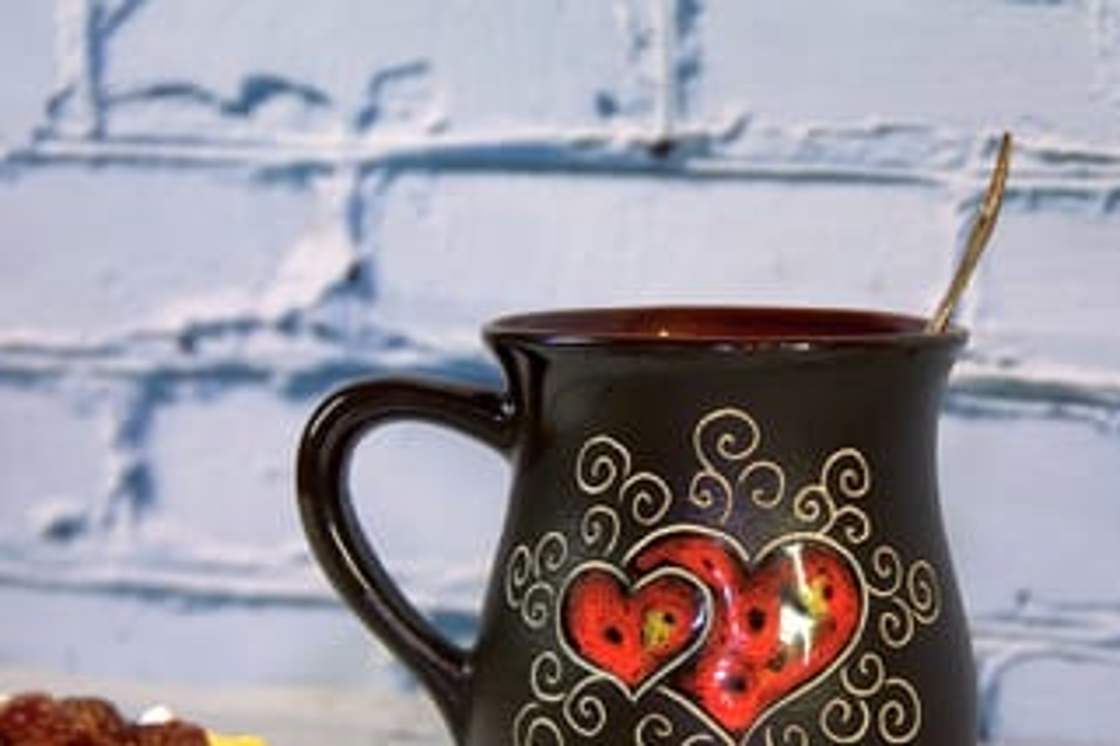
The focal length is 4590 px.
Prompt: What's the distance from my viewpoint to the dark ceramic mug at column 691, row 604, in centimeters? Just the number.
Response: 79.5

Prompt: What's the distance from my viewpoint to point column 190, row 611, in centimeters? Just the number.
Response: 114.6

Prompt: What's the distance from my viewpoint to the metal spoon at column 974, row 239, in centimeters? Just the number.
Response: 84.1

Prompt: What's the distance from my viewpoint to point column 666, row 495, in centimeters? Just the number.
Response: 80.0

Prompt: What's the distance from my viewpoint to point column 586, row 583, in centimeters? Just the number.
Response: 80.6

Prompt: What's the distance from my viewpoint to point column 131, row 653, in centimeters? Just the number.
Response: 115.6

